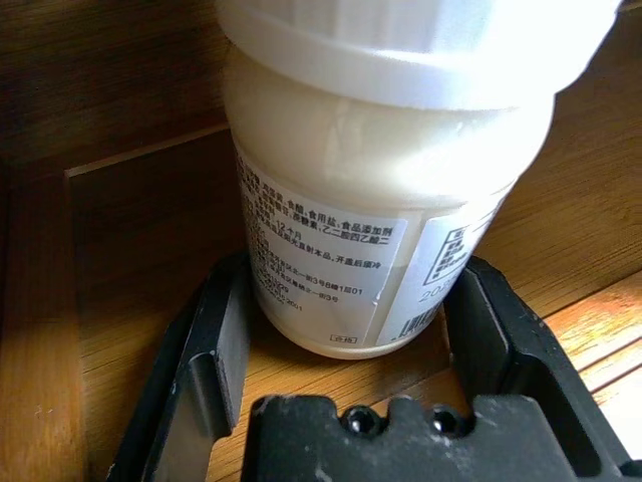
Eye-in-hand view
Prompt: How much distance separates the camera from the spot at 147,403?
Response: 6.5 centimeters

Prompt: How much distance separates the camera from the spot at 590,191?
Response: 13.7 centimeters

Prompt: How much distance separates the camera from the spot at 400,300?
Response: 7.7 centimeters

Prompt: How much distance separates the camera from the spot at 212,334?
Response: 7.3 centimeters

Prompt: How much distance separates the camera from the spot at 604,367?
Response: 10.3 centimeters

